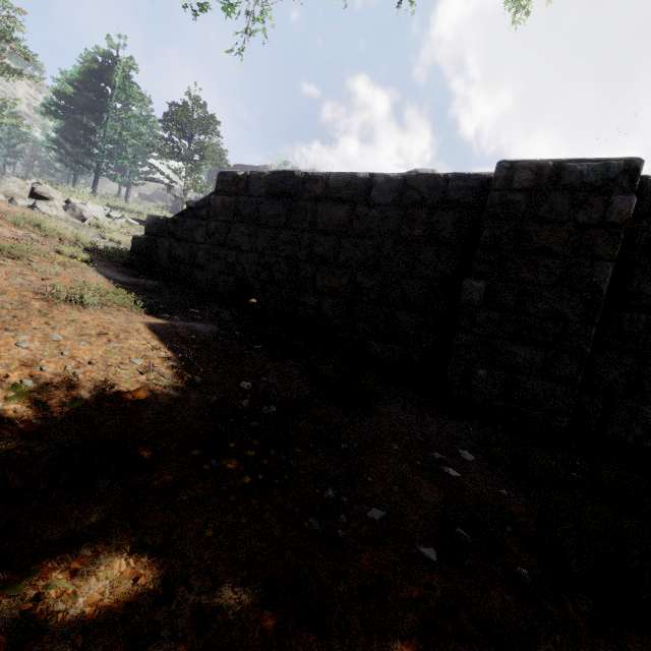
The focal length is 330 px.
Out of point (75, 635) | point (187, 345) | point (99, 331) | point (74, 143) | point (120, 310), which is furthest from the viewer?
point (74, 143)

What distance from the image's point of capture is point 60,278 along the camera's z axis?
418 cm

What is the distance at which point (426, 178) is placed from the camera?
4.41 meters

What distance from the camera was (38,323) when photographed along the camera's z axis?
2811 mm

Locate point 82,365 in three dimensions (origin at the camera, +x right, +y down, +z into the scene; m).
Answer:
(-1.86, 0.31, 2.50)

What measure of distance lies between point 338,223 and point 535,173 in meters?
2.55

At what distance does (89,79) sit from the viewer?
22.4m

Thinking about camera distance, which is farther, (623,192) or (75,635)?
(623,192)

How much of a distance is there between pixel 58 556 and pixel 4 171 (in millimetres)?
55628

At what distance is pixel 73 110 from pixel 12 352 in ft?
95.5

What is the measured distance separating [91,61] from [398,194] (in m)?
29.5

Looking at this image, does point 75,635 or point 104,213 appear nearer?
point 75,635

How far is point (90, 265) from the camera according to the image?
5324 mm

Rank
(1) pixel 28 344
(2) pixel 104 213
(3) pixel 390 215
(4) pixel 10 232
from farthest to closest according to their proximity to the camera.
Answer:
(2) pixel 104 213 > (4) pixel 10 232 > (3) pixel 390 215 > (1) pixel 28 344

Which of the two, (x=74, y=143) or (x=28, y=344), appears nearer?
(x=28, y=344)

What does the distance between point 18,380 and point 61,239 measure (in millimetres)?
5917

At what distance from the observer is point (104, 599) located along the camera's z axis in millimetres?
1210

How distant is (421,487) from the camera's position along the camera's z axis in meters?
2.32

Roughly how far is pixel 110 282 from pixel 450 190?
16.5 ft

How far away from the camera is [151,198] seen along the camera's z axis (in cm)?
6041

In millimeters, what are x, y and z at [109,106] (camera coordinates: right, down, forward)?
(-15460, -15678, 23281)

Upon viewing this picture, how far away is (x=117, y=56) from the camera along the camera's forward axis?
75.5ft

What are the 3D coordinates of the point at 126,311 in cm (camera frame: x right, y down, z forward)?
(-246, -17, 402)
